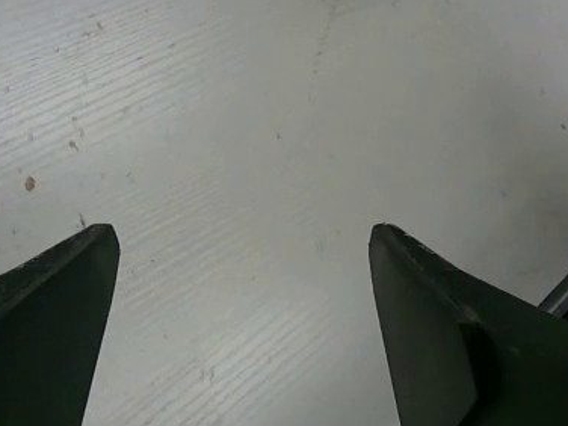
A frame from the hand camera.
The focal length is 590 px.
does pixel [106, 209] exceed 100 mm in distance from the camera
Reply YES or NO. YES
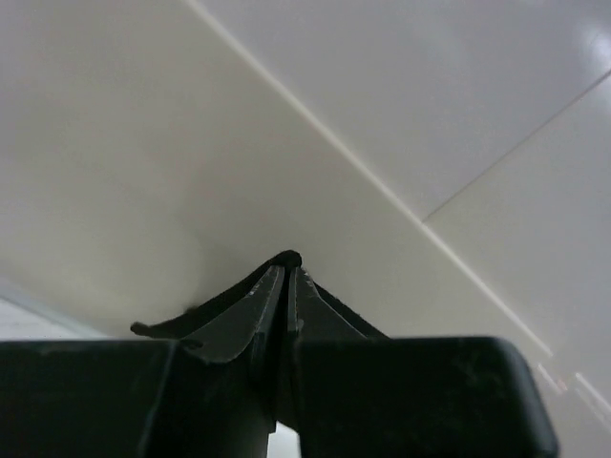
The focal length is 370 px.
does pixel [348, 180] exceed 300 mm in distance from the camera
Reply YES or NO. YES
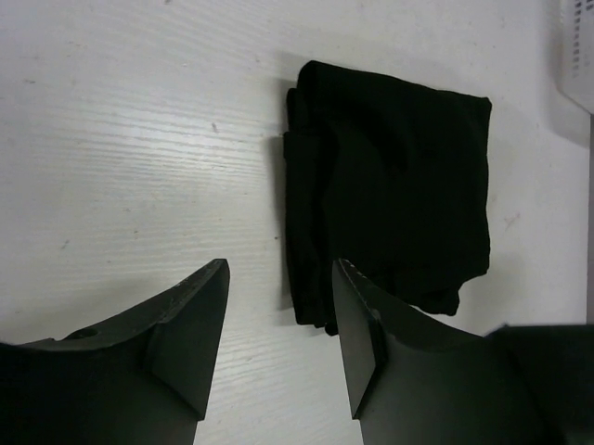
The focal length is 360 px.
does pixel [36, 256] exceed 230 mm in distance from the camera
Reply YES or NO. NO
